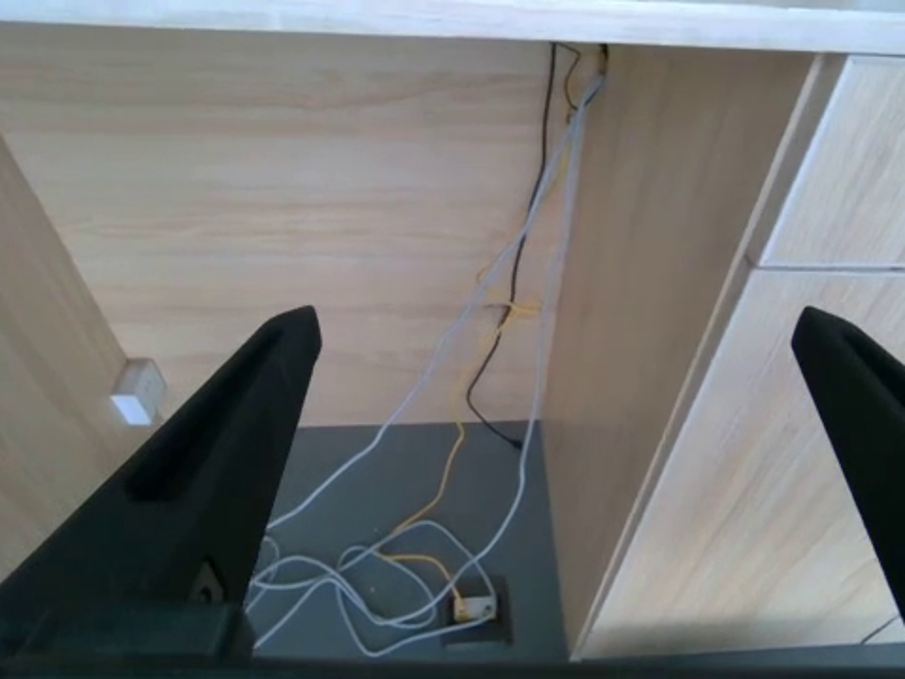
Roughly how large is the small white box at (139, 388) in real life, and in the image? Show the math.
Physical size: about 11.0 cm
Endpoints: (127, 423), (150, 359)
Size in pixels = sqrt((150 - 127)^2 + (423 - 359)^2) = 68 px
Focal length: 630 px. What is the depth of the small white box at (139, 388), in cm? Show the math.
Distance = focal length * physical size / size in pixels = 630 * 11.0 / 68 = 101.9 cm
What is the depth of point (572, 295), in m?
0.908
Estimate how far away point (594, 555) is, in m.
0.800
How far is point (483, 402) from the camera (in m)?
1.226
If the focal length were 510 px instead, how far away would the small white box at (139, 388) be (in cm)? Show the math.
Distance = focal length * physical size / size in pixels = 510 * 11.0 / 68 = 82.5 cm
